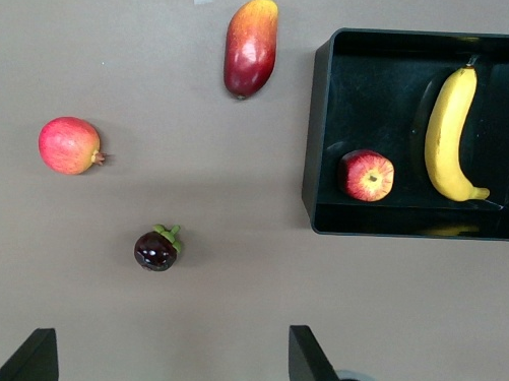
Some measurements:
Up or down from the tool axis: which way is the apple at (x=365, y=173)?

up

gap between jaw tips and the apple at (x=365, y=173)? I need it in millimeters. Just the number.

419

